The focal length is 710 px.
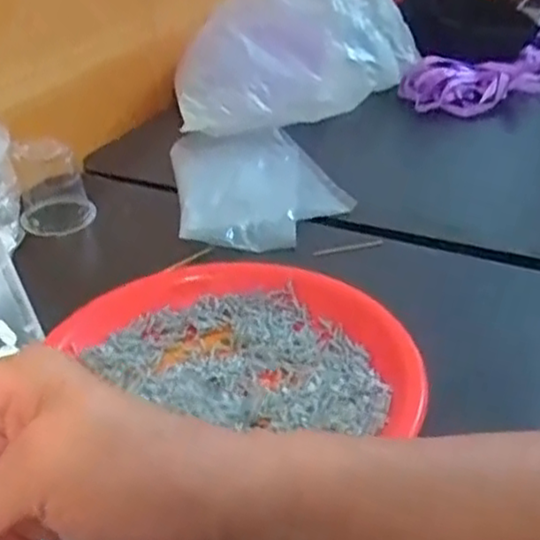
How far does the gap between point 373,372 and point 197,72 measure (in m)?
0.411

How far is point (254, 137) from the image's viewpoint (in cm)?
72.2

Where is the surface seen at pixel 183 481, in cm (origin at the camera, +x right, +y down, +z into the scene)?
(-2.9, 7.0, 23.4)

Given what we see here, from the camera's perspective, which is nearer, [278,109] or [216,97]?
[216,97]

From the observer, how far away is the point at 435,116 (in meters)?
0.833

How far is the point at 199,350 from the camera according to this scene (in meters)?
0.465

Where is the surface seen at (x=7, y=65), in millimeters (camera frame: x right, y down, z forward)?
(-385, -298, 1063)

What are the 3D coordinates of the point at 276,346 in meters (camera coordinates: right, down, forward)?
(0.004, 0.050, 0.456)

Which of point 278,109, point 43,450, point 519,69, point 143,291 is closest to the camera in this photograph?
point 43,450

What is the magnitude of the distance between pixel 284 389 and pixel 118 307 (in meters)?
0.135

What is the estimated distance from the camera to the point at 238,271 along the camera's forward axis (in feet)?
1.672

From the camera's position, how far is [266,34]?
2.545 ft

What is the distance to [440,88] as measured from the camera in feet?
2.709

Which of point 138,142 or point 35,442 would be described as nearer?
point 35,442

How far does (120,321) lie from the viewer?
47.9 cm

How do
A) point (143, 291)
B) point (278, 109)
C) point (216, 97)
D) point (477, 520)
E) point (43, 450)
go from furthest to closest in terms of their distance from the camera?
point (278, 109) > point (216, 97) > point (143, 291) > point (477, 520) > point (43, 450)

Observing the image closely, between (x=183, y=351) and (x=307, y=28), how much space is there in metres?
0.448

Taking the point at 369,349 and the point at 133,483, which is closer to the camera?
the point at 133,483

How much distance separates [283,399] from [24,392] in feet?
0.671

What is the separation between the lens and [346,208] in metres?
0.622

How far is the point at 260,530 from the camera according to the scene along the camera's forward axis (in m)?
0.249

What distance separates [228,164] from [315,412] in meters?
0.326

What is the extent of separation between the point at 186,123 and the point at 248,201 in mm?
127
